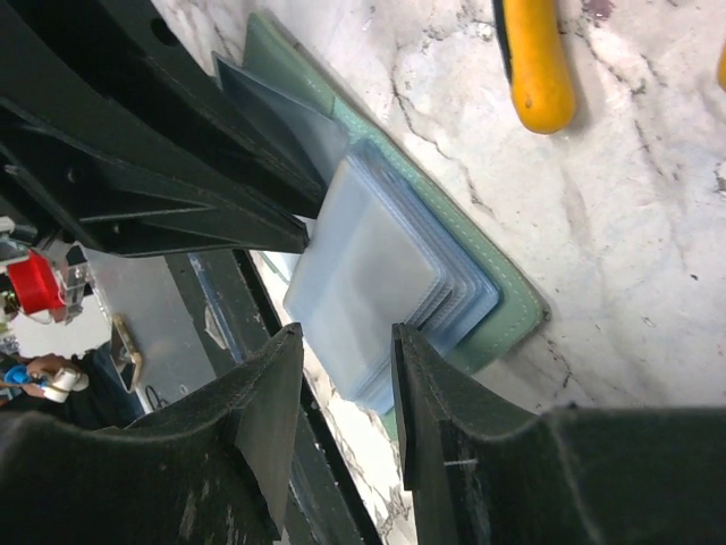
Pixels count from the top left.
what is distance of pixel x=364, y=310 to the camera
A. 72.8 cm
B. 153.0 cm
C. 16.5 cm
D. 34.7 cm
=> C.
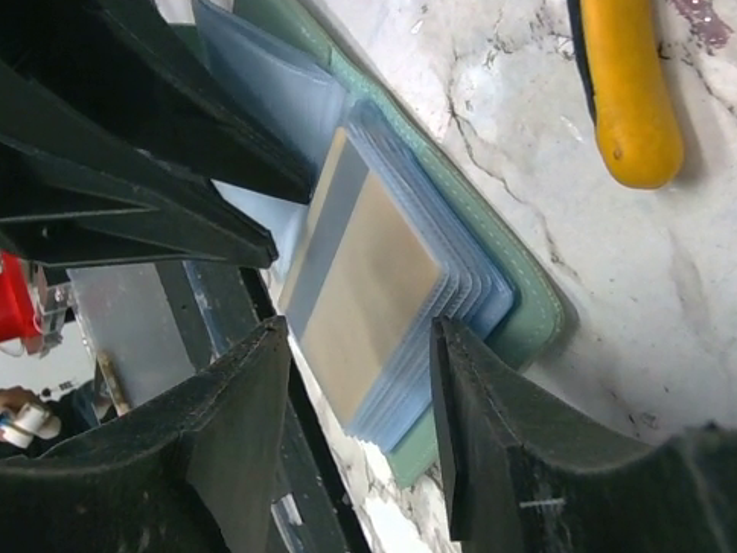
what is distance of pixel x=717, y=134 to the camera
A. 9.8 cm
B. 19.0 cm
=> A.
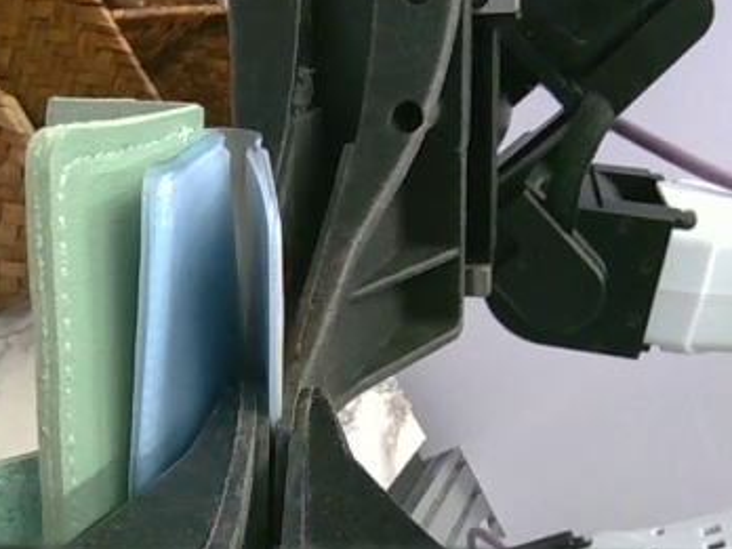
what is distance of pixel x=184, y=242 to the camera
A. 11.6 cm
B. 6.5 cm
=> A.
